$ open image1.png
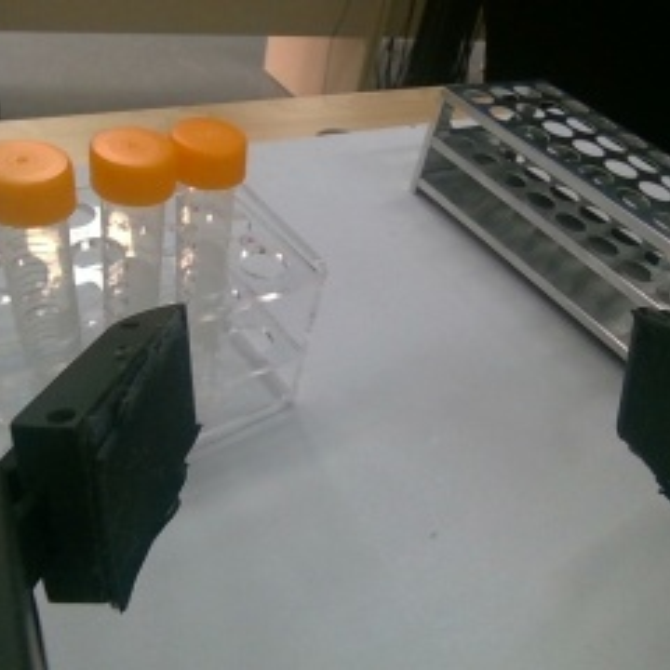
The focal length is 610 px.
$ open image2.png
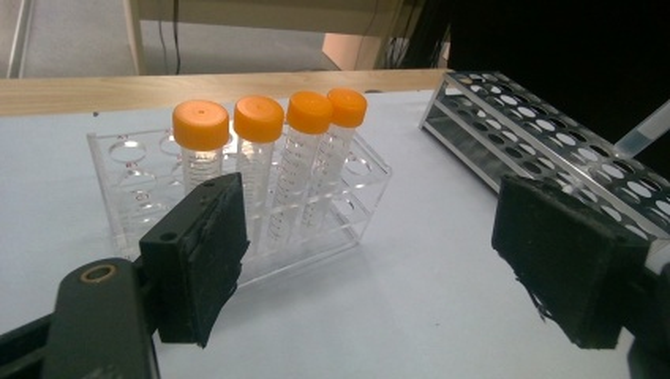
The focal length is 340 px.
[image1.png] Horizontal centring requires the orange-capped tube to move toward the right.
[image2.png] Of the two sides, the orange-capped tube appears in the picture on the left.
